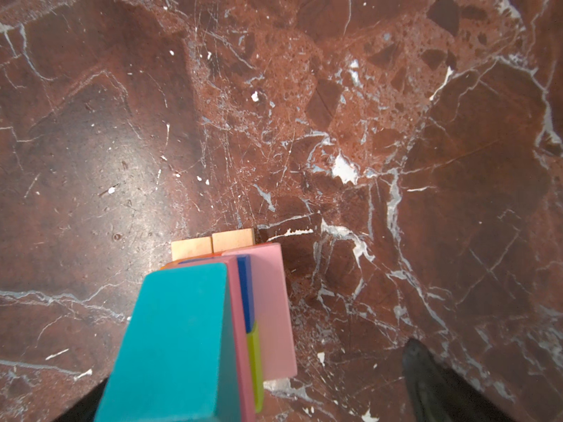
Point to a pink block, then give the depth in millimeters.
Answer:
(272, 310), 116 millimeters

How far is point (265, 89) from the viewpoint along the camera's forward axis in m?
0.167

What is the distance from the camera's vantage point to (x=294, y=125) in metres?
0.166

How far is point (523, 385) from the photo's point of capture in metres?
0.161

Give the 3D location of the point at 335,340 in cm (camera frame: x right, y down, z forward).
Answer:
(3.6, 8.2, 16.0)

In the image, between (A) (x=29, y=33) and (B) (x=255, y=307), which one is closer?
(B) (x=255, y=307)

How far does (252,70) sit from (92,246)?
0.513 ft

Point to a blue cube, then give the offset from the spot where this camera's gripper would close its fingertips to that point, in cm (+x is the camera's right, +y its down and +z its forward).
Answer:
[245,288], offset (-1.5, -1.9, 1.0)

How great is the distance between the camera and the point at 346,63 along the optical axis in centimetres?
16.9

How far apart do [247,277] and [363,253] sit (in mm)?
91

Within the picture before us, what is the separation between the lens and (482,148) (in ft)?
0.552

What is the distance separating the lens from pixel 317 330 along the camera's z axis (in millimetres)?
160

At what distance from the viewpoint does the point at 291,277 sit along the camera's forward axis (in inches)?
6.34

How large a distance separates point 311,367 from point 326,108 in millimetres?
165

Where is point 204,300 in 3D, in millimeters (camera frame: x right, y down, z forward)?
(-26, 29, 82)

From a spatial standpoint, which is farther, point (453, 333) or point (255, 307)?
point (453, 333)

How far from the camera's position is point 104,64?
165mm

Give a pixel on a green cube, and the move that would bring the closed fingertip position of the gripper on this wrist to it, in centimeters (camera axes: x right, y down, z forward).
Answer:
[255, 365], offset (-1.0, 1.1, 0.7)

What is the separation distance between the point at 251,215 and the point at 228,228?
0.058 ft
